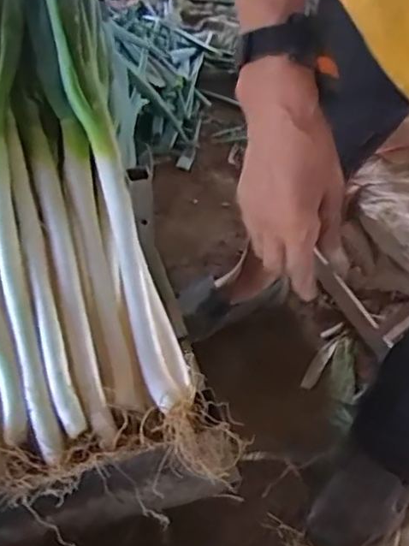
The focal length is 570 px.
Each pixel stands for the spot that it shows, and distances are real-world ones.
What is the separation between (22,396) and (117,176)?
10.27 inches

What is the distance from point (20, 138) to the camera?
61.4cm

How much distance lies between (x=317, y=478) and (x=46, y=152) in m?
0.609

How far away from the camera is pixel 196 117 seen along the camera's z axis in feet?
5.017

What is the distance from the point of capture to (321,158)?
0.450m

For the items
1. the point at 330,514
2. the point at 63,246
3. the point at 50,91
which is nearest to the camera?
the point at 63,246

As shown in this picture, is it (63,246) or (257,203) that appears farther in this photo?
(63,246)

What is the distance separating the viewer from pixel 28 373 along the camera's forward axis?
51.0cm

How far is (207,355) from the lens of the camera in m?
1.055

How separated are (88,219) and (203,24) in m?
1.438

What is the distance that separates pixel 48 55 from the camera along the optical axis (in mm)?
688

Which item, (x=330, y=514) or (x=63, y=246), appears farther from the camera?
(x=330, y=514)

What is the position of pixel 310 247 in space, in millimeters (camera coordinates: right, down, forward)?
(86, -21, 473)

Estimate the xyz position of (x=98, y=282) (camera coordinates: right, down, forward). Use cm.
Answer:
(-10.9, 1.0, 58.5)

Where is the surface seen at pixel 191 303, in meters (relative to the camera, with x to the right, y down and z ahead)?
(-0.026, 0.057, 1.074)

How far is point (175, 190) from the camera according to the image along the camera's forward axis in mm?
1348

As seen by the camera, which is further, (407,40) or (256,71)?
(407,40)

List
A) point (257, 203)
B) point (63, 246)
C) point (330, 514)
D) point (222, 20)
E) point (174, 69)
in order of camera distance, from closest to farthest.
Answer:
point (257, 203) → point (63, 246) → point (330, 514) → point (174, 69) → point (222, 20)

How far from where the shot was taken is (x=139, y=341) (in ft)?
1.870

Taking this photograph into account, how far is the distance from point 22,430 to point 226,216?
0.932m

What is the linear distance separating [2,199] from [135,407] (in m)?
0.240

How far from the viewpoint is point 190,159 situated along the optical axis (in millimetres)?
1448

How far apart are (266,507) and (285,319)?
1.254 ft
